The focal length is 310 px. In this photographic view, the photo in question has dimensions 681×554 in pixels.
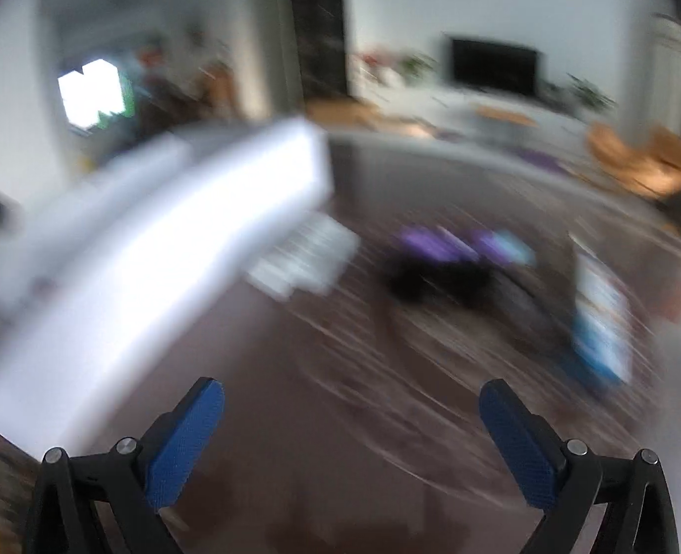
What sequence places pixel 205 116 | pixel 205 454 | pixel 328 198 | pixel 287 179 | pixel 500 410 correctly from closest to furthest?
pixel 500 410
pixel 205 454
pixel 287 179
pixel 328 198
pixel 205 116

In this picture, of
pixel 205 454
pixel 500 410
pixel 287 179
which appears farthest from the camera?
pixel 287 179

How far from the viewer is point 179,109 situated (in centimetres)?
355.5

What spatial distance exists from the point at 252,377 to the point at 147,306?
0.383 ft

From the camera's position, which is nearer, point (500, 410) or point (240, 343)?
point (500, 410)

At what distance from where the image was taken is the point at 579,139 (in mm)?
1864

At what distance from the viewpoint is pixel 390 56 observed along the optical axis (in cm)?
258.3

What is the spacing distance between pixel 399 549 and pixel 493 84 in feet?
10.458

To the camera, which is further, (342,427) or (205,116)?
(205,116)

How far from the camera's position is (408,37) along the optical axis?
7.721 feet

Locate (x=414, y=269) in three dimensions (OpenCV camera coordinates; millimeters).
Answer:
(62, -6, 254)

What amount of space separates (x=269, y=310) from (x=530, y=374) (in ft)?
0.763

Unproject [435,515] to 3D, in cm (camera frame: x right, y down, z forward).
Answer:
(5.6, 14.1, 13.4)

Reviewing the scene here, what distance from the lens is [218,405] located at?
0.106m

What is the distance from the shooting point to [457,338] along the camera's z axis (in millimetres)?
234

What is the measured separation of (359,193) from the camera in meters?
0.440

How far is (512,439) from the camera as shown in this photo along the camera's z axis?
75mm

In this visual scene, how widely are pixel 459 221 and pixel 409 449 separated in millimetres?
290

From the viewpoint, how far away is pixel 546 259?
29.9 centimetres

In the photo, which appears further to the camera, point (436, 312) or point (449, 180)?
point (449, 180)

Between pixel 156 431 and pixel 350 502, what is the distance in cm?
13.3

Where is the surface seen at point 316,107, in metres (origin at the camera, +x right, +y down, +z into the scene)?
(-0.248, -1.722, 2.757)

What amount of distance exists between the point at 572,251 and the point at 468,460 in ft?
0.880
